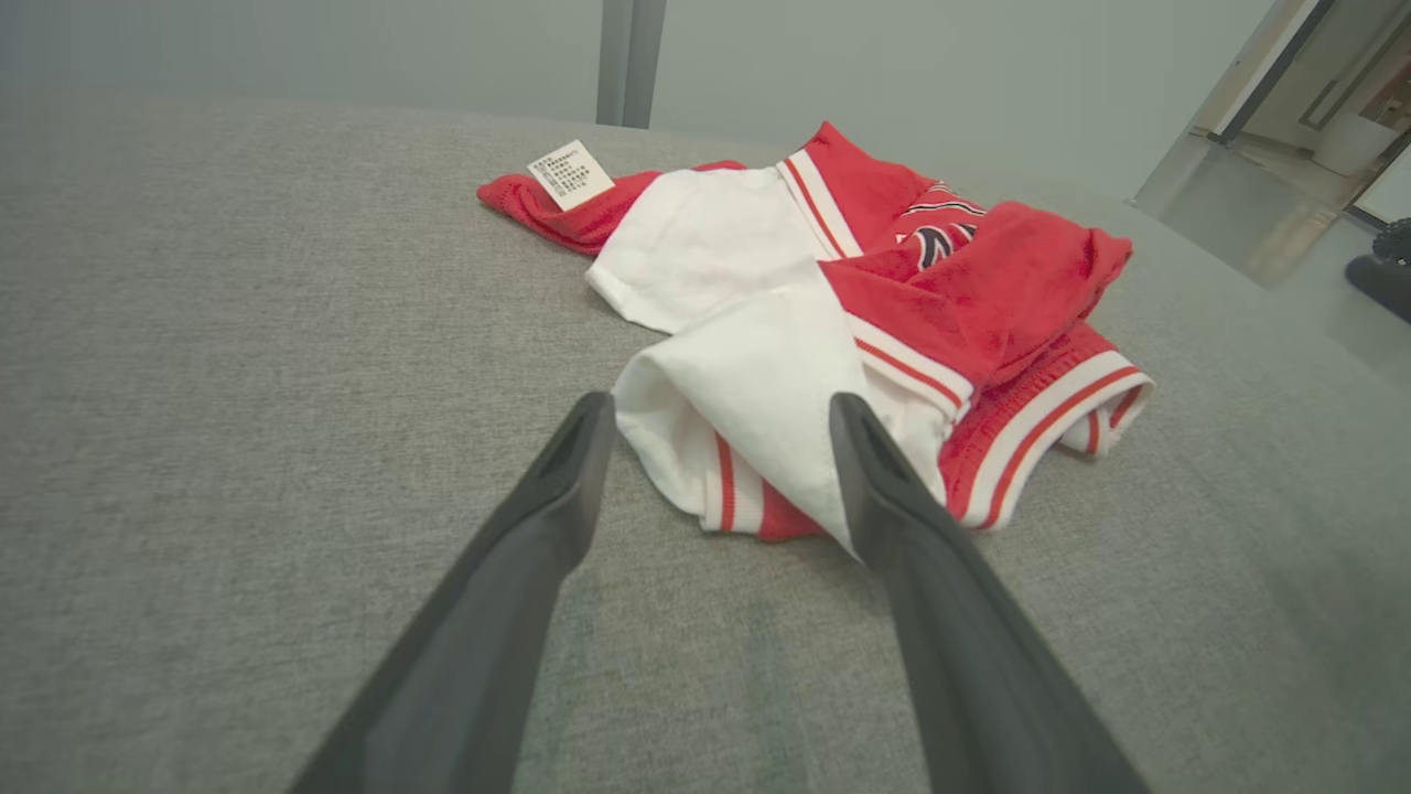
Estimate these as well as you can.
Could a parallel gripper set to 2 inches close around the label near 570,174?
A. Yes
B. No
A. Yes
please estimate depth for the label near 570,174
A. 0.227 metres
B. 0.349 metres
A. 0.227 metres
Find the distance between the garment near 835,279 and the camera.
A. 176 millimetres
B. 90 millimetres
A. 176 millimetres
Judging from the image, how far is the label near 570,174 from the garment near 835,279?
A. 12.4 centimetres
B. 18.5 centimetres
A. 12.4 centimetres
